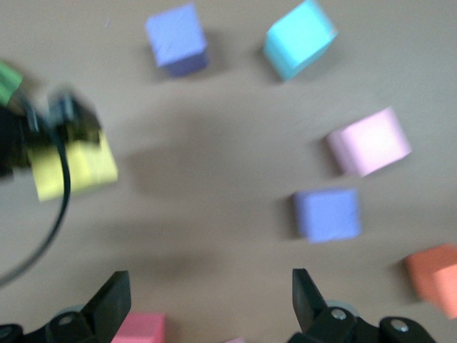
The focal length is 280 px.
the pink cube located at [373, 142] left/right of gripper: right
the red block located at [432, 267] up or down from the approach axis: down
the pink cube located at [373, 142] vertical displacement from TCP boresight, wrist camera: up 7.6 centimeters
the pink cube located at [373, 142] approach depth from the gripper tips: 18.4 centimeters
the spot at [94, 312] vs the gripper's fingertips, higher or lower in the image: lower
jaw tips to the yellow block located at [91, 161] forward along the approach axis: 10.0 centimeters
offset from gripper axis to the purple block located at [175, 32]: left 5.5 centimeters and up 21.2 centimeters
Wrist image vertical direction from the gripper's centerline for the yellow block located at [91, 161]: up
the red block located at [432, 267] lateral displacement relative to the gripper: right 27.0 centimeters
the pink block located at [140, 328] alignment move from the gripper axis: left 10.9 centimeters and down 17.5 centimeters
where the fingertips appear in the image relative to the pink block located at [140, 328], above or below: above
